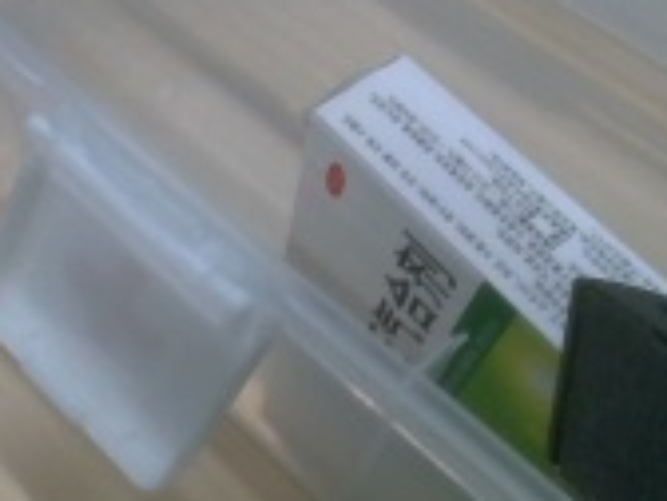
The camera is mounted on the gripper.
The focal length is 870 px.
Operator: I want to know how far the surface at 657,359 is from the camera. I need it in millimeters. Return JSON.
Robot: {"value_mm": 90}
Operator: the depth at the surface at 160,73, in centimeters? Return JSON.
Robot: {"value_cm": 31.0}
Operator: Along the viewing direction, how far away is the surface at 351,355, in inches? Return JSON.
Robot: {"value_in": 6.0}
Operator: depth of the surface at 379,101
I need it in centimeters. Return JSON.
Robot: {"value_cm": 18.7}
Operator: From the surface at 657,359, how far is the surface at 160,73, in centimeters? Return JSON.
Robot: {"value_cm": 25.1}
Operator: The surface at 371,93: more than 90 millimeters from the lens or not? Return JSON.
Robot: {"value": true}
